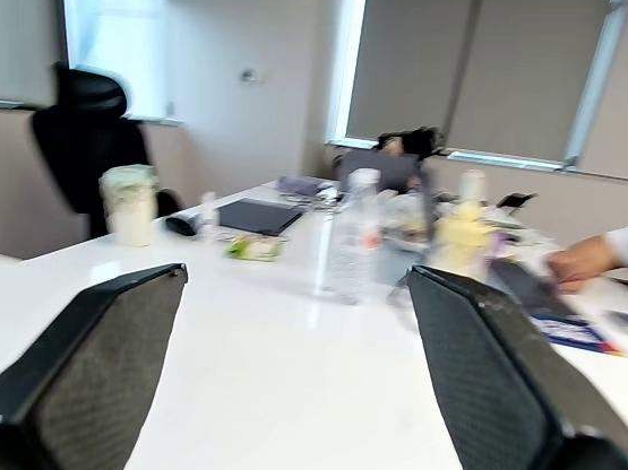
When the spot at (121, 286) and the white jar @ (129, 205) are compared by camera distance, the farther is the white jar @ (129, 205).
From the spot at (352, 301) to the white jar @ (129, 205) it is 0.46 m.
The spot at (352, 301) appears at a camera distance of 0.56 m.
